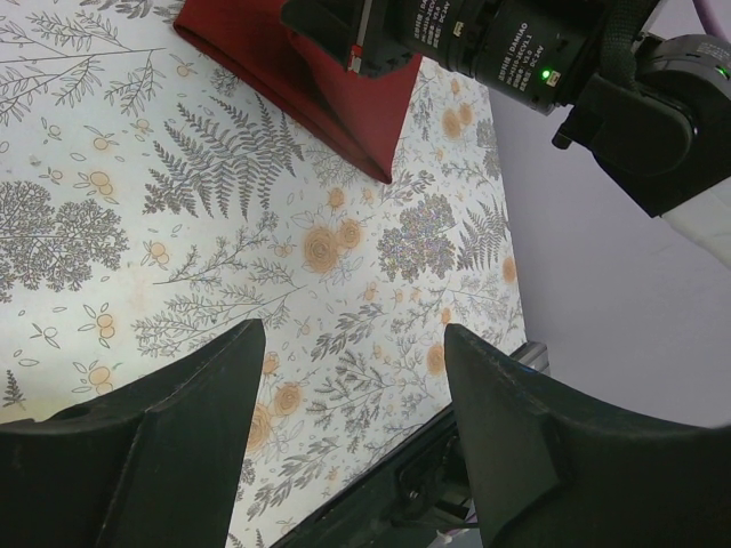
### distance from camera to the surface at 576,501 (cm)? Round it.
6 cm

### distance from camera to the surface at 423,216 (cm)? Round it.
54 cm

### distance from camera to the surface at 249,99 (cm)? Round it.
38 cm

